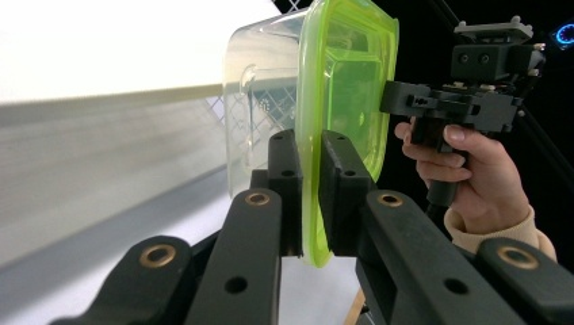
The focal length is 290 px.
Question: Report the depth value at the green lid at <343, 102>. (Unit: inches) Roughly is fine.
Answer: 8

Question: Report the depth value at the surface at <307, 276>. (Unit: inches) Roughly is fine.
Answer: 18

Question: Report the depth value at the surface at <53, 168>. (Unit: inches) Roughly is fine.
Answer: 11

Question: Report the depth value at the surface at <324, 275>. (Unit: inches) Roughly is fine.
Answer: 19

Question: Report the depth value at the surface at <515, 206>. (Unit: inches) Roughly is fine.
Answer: 11

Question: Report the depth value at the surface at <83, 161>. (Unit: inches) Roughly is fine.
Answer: 12

